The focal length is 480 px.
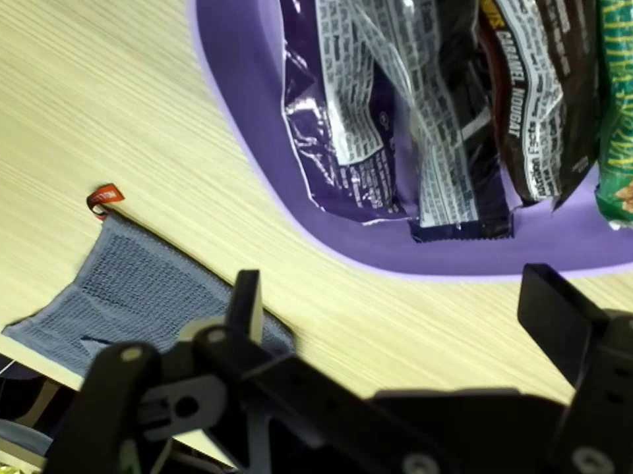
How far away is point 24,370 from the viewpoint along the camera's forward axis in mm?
1314

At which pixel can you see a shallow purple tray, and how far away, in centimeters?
(362, 244), 24.1 centimeters

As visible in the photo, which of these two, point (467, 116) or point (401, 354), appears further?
point (401, 354)

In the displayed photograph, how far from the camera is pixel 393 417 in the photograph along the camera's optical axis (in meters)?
0.079

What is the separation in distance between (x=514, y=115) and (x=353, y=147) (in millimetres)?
58

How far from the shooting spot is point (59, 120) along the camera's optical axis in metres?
0.269

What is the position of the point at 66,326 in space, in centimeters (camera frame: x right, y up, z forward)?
(-24.9, -8.9, 47.2)

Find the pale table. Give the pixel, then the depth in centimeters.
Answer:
(71, 118), 26.6 centimeters

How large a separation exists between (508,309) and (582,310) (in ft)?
0.541

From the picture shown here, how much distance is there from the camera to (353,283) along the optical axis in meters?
0.304

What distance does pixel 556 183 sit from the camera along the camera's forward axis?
17.7 cm

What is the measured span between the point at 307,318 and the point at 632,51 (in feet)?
0.836

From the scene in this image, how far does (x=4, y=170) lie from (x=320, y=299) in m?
0.231

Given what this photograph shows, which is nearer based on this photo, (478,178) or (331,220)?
(478,178)

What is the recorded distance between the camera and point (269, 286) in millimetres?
332

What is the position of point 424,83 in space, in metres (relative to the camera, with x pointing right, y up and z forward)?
(0.033, 0.047, 0.149)

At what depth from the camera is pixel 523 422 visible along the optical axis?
0.086m

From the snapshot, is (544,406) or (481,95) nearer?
(544,406)

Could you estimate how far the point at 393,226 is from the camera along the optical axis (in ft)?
0.799
